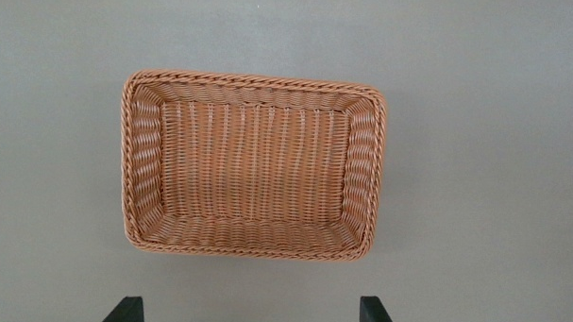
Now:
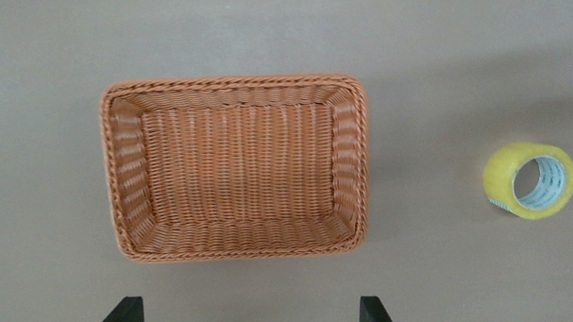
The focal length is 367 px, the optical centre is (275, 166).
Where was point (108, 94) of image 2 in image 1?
[132, 80]
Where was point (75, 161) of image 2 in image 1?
[89, 143]
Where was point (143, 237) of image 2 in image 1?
[150, 226]
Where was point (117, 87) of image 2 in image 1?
[142, 74]
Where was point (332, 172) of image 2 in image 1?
[344, 180]
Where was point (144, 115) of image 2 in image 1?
[164, 105]
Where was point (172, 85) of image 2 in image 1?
[196, 78]
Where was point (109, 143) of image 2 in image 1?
[128, 128]
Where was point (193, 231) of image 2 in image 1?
[199, 225]
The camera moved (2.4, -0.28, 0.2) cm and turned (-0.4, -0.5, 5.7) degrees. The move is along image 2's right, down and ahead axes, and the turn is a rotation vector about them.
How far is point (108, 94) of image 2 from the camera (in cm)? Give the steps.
Same point in image 1: (132, 80)
Lens distortion: small
With the camera's turn undone = (132, 80) rotated by (0.4, 0.5, -5.7) degrees = (128, 92)
Disparity in x = 128 - 108 = 20 px
Pixels from centre = 128 - 275 = -147 px
Depth = (focal length * move right - pixels from centre * move ahead) / disparity = (367 * 2.4 - (-147) * 0.2) / 20 = (880.8 - (-29.4)) / 20 = 910.2 / 20 = 45.5 cm
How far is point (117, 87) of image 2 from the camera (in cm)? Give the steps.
Same point in image 1: (142, 74)
Lens distortion: small
With the camera's turn undone = (142, 74) rotated by (0.4, 0.5, -5.7) degrees = (137, 85)
Disparity in x = 137 - 117 = 20 px
Pixels from centre = 137 - 275 = -138 px
Depth = (focal length * move right - pixels from centre * move ahead) / disparity = (367 * 2.4 - (-138) * 0.2) / 20 = (880.8 - (-27.6)) / 20 = 908.4 / 20 = 45.4 cm
